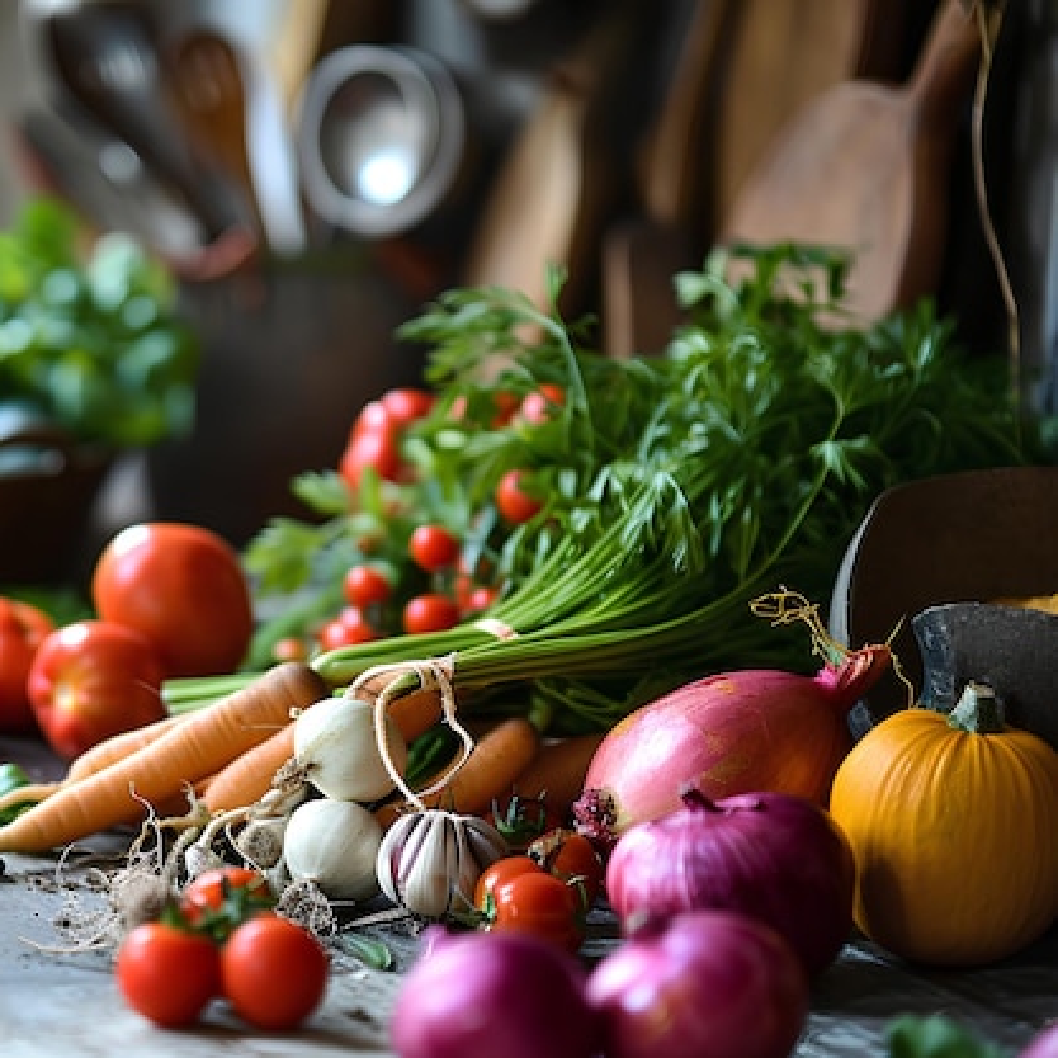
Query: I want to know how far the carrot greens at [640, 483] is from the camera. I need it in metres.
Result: 1.190 metres
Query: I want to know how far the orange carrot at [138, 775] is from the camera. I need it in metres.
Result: 1.150 metres
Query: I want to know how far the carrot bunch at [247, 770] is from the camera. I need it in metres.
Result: 1.144 metres
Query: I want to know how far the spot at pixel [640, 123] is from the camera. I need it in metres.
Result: 1.600 metres
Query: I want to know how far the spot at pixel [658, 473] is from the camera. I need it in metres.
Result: 1.178 metres
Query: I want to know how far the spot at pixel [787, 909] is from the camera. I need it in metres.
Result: 0.992 metres
